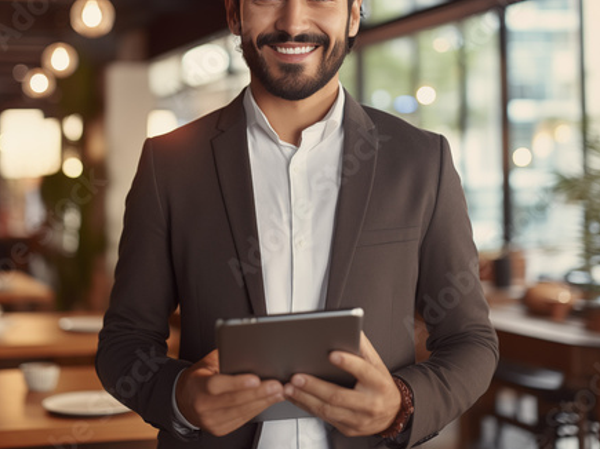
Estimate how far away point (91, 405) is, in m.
2.707
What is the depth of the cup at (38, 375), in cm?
295.7
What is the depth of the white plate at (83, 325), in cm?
437.7
